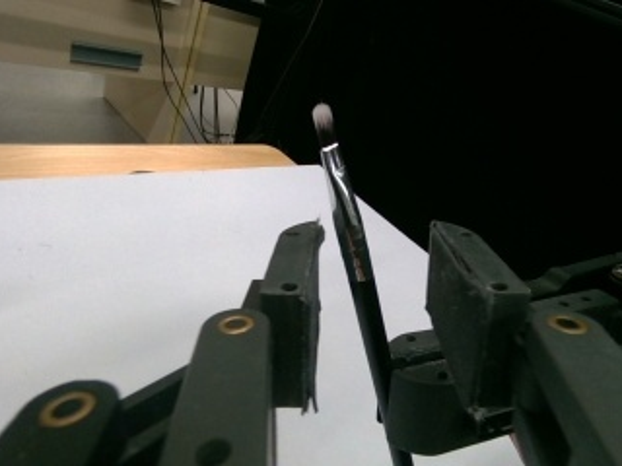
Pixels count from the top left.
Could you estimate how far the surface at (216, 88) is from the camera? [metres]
About 1.709 m from the camera.
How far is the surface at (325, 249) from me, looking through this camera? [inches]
Depth: 17.8 in.
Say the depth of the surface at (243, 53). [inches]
Depth: 66.1 in.
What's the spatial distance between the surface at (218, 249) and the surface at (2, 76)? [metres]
I'd say 1.973 m.
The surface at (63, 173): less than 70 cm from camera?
yep
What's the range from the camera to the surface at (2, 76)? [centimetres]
Somewhere near 180.6 cm.
